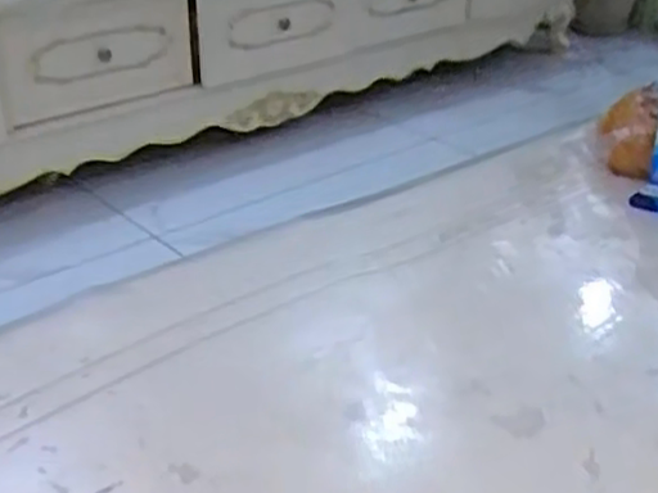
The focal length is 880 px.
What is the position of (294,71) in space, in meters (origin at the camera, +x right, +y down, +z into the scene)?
(-0.083, -0.422, 2.140)

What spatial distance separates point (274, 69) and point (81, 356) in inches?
64.13

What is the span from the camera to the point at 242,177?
213.1cm

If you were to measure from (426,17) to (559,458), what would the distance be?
2.266 meters

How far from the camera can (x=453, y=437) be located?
472 millimetres

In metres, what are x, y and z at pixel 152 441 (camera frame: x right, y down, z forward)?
(-0.096, 0.105, 0.468)

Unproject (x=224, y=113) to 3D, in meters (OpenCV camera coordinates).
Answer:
(-0.246, -0.311, 2.072)

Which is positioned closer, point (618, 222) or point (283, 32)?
point (618, 222)

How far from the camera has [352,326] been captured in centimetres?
57.9

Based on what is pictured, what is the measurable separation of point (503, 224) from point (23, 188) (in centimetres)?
131.6

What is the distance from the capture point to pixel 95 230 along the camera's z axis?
6.071 feet

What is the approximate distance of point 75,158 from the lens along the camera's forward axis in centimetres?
182.2

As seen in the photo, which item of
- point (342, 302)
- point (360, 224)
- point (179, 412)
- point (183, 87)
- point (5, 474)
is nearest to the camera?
point (5, 474)

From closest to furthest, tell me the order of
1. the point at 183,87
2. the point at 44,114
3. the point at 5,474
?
the point at 5,474, the point at 44,114, the point at 183,87

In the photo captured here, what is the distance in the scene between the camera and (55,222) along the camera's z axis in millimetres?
1810

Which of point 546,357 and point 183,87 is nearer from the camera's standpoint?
point 546,357

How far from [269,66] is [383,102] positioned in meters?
0.399

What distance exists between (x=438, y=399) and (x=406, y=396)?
19mm

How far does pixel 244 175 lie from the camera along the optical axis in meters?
2.133

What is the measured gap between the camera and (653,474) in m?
0.443

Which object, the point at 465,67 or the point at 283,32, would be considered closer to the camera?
the point at 283,32

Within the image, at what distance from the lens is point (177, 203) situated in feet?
6.600

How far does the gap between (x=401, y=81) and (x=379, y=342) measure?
194.1 centimetres
